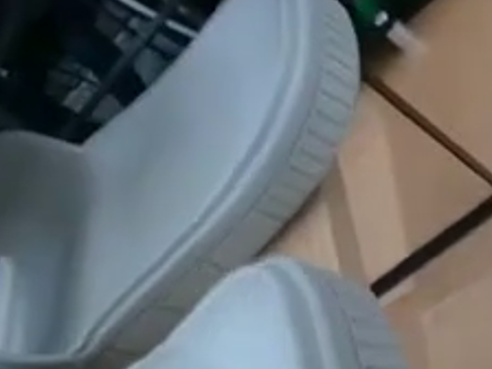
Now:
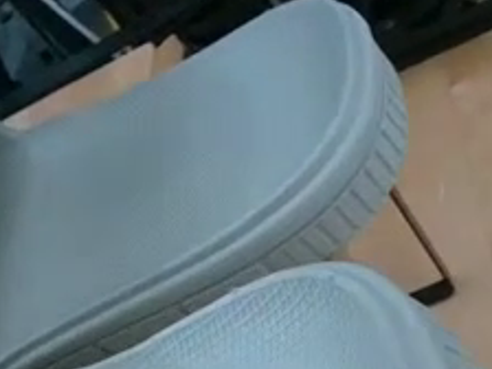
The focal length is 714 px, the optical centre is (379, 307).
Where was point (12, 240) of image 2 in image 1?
[93, 227]
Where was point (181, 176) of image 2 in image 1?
[195, 143]
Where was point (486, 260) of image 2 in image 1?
out of view
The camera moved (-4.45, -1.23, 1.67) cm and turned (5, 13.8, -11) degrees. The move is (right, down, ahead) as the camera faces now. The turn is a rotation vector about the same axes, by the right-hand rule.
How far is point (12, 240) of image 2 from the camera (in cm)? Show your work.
Match in image 1: (93, 227)
Lens distortion: small
With the camera's turn undone = (93, 227) rotated by (-5, -13.8, 11) degrees = (-109, 205)
Disparity in x = -109 - 12 = -121 px
Pixels from centre = -109 - 379 = -488 px
Depth = (focal length * move right - pixels from centre * move ahead) / disparity = (714 * (-4.45) - (-488) * 1.67) / (-121) = (-3177.3 - (-814.96)) / (-121) = -2362.34 / (-121) = 19.5 cm
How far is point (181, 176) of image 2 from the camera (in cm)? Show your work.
Match in image 1: (195, 143)
Lens distortion: small
With the camera's turn undone = (195, 143) rotated by (-5, -13.8, 11) degrees = (35, 144)
Disparity in x = 35 - 181 = -146 px
Pixels from centre = 35 - 379 = -344 px
Depth = (focal length * move right - pixels from centre * move ahead) / disparity = (714 * (-4.45) - (-344) * 1.67) / (-146) = (-3177.3 - (-574.48)) / (-146) = -2602.82 / (-146) = 17.8 cm
